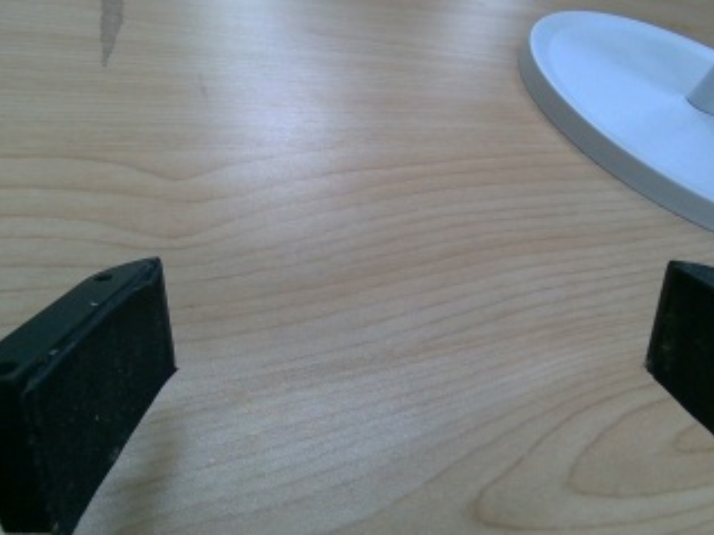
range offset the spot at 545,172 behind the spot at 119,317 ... 13.6 cm
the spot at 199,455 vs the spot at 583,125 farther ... the spot at 583,125
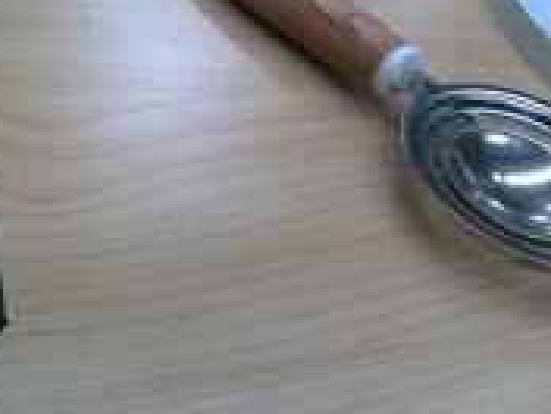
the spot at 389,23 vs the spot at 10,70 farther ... the spot at 389,23
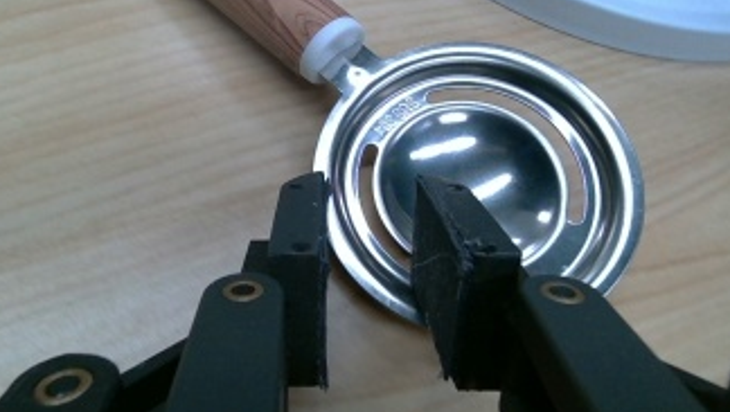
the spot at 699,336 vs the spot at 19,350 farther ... the spot at 699,336
